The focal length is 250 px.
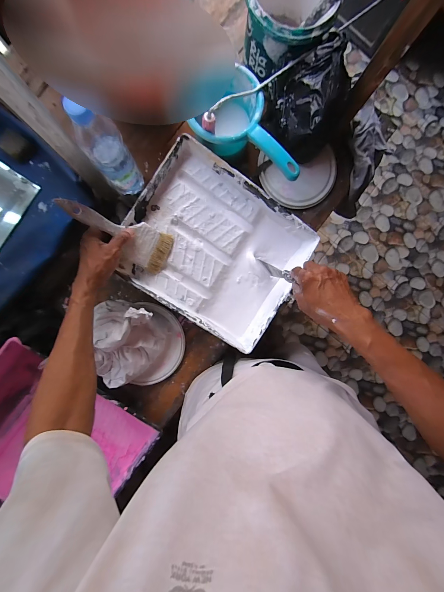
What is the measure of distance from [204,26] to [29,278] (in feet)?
2.270

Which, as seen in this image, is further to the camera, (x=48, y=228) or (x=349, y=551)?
(x=48, y=228)

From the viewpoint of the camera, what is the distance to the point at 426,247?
1402 millimetres

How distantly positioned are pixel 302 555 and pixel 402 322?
5.093 feet

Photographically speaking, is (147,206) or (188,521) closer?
(188,521)

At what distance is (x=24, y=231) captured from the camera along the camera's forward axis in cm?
50.9

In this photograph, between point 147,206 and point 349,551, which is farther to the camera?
point 147,206

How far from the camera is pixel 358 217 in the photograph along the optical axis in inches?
54.64

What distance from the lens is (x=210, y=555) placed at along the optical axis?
18.2cm

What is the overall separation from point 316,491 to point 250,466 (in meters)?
0.062

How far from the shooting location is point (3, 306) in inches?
19.96

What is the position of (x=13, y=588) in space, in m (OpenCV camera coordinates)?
(-0.130, 0.182, 0.155)

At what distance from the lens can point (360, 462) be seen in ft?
0.845

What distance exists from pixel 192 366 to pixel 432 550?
458mm

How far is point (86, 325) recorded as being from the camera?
0.379 metres

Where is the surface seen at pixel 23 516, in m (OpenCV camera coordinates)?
(-0.154, 0.171, 0.193)

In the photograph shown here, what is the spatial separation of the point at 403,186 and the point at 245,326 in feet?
4.689

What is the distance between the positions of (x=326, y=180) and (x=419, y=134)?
132.2 cm

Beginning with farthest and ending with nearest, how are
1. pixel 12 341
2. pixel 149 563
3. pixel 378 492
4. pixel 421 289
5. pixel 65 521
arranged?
1. pixel 421 289
2. pixel 12 341
3. pixel 378 492
4. pixel 65 521
5. pixel 149 563

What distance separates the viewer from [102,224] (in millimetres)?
417

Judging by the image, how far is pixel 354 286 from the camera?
138.8 cm

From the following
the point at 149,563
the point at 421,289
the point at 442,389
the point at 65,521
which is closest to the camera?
the point at 149,563

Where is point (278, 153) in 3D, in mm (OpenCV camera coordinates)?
(102, -260, 455)
